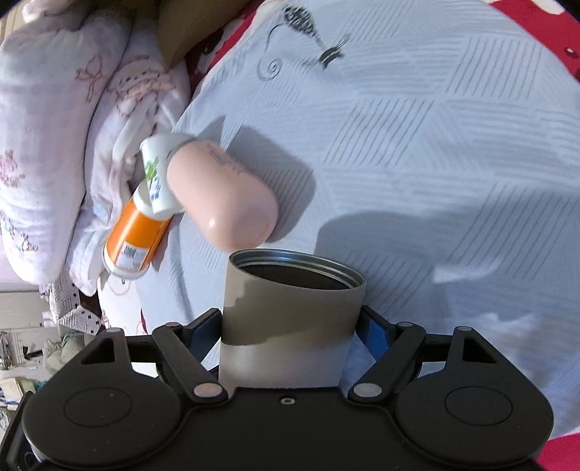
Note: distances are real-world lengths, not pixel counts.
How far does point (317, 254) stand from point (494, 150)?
0.459 ft

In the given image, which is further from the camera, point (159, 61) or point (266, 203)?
point (159, 61)

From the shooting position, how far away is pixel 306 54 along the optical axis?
194mm

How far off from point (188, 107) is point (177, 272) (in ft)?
0.714

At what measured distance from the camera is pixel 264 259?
5.83 inches

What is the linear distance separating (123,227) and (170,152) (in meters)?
0.132

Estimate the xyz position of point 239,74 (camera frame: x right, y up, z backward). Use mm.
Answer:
(-56, 198, -249)

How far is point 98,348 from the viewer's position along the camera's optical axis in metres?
0.068

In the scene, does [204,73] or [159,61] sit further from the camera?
[204,73]

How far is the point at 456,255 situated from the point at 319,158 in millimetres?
118

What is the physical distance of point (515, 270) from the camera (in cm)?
10.9

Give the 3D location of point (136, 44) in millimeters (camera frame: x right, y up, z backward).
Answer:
(-256, 346, -291)

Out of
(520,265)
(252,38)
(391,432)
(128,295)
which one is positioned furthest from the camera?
(128,295)

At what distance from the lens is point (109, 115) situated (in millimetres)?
279

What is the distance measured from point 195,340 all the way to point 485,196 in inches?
6.51

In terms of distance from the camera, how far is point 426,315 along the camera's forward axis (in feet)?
0.474

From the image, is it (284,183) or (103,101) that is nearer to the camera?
(284,183)

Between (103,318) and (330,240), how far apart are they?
0.805 meters

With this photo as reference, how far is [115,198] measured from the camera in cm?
39.5

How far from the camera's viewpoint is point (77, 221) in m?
0.447

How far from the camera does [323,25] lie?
0.180 metres

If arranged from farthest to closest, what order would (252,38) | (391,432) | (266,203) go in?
(252,38) → (266,203) → (391,432)

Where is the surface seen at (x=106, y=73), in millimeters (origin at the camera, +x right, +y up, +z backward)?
(-266, 260, -255)
